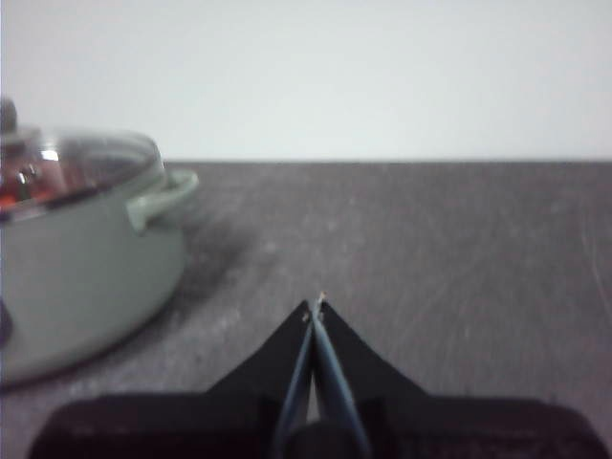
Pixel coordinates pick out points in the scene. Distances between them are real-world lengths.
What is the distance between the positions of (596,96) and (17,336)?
0.79 meters

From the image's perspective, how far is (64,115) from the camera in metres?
0.86

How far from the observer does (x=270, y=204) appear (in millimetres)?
612

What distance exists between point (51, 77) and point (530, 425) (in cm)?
98.4

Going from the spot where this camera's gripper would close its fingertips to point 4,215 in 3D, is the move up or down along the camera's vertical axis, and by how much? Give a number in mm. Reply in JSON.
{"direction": "up", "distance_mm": 33}

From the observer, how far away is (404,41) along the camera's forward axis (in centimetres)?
69.5

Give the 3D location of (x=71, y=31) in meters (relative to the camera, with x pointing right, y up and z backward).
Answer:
(-0.435, 0.355, -0.776)

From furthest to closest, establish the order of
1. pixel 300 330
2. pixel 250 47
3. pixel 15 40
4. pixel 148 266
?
1. pixel 15 40
2. pixel 250 47
3. pixel 148 266
4. pixel 300 330

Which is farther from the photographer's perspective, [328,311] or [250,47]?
[250,47]

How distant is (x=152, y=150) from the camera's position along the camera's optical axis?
383 millimetres

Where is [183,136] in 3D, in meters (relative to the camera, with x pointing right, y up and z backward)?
(-0.251, 0.177, -0.832)

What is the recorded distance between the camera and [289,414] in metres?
0.09

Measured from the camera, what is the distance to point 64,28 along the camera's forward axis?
0.78 meters

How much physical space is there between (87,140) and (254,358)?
418 mm

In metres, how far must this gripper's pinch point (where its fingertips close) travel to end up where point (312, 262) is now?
0.32

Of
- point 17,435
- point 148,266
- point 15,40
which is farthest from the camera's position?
point 15,40

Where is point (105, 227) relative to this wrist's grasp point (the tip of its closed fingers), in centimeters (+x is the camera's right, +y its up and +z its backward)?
(-14.4, 2.7, -16.6)

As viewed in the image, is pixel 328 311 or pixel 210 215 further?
pixel 210 215

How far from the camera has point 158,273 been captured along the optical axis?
1.144 feet

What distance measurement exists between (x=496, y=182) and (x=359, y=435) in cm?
62.7

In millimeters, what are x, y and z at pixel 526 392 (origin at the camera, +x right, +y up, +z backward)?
(140, -108, -286)

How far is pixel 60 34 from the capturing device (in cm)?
78.2

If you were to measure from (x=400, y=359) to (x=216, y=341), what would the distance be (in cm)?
14.6

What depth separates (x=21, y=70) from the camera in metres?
0.83

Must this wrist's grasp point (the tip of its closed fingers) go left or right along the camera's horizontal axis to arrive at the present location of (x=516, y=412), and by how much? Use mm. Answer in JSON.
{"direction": "right", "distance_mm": 26}

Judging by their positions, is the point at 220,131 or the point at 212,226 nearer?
the point at 212,226

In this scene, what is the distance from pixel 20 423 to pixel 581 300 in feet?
1.43
